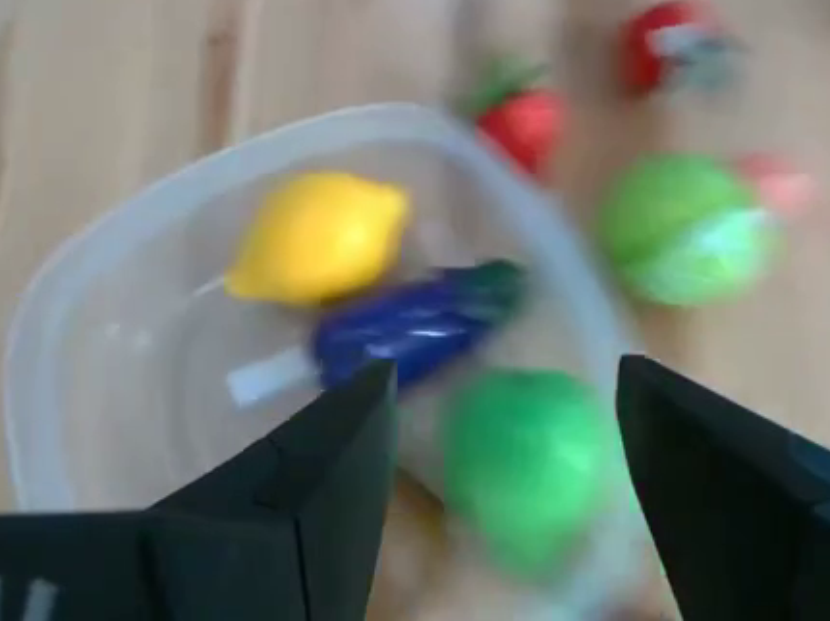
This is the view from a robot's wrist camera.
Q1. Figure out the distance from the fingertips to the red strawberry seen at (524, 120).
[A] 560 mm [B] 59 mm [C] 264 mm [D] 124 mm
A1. D

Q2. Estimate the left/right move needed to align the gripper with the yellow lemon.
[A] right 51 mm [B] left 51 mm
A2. B

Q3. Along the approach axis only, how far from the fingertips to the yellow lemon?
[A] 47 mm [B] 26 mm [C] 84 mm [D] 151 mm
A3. C

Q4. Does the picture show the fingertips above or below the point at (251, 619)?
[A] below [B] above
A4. B

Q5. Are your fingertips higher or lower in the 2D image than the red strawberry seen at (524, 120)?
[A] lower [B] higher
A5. A

